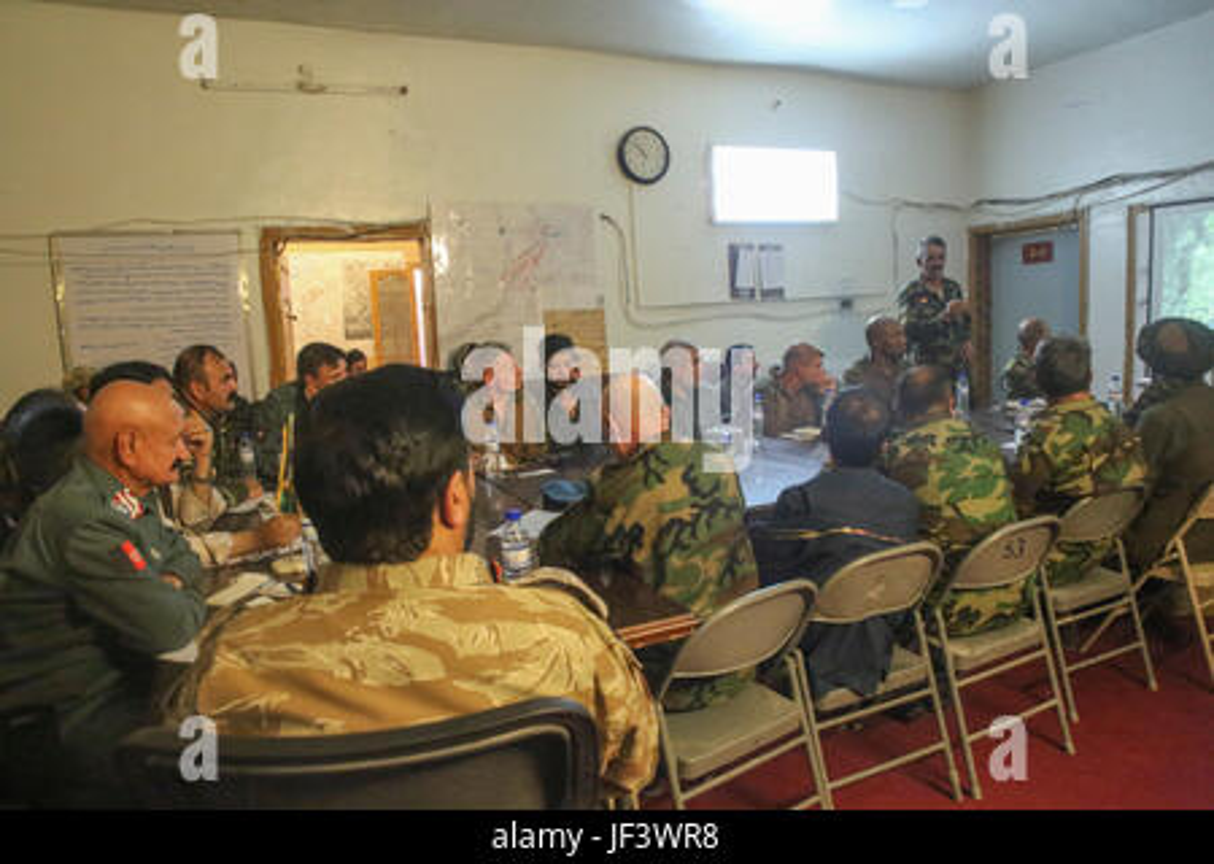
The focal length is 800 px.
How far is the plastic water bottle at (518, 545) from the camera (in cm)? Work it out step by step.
Opposite edges: (514, 509), (516, 579)
Actual span ≈ 17.6 cm
Span in pixels = √((516 - 514)² + (579 - 509)²) = 70 px
Depth = focal length × actual span / span in pixels = 800 × 17.6 / 70 = 201.1 cm
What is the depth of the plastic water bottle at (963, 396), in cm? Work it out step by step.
Opposite edges: (964, 371), (964, 415)
Actual span ≈ 23.2 cm
Span in pixels = 415 - 371 = 44 px
Depth = focal length × actual span / span in pixels = 800 × 23.2 / 44 = 421.8 cm
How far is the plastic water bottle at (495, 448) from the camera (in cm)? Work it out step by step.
Opposite edges: (495, 423), (493, 476)
Actual span ≈ 22.6 cm
Span in pixels = √((495 - 493)² + (476 - 423)²) = 53 px
Depth = focal length × actual span / span in pixels = 800 × 22.6 / 53 = 341.1 cm
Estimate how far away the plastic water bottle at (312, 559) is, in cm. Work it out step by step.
Opposite edges: (305, 518), (305, 592)
Actual span ≈ 19.1 cm
Span in pixels = 592 - 518 = 74 px
Depth = focal length × actual span / span in pixels = 800 × 19.1 / 74 = 206.5 cm
